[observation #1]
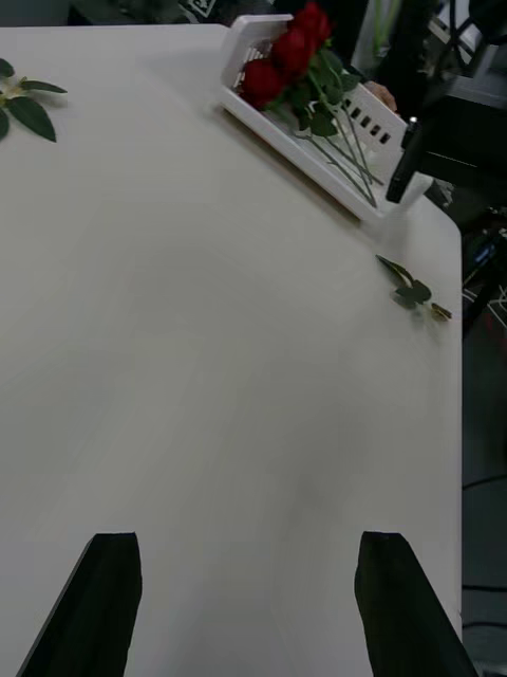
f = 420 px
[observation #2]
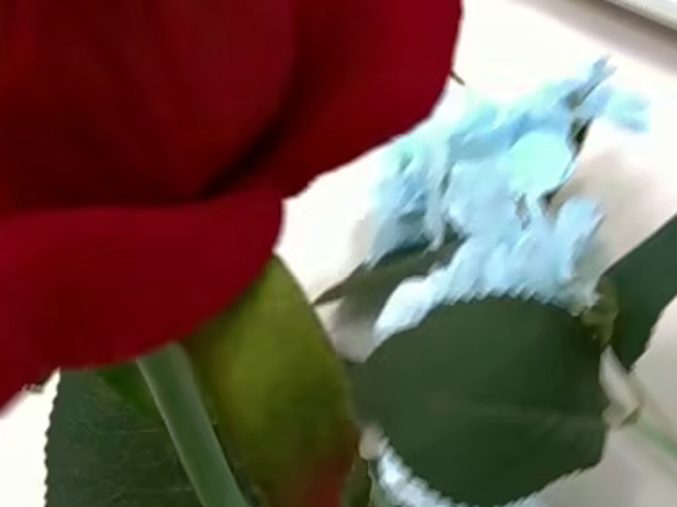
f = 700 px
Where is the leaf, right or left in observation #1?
Left.
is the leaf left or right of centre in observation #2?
Right.
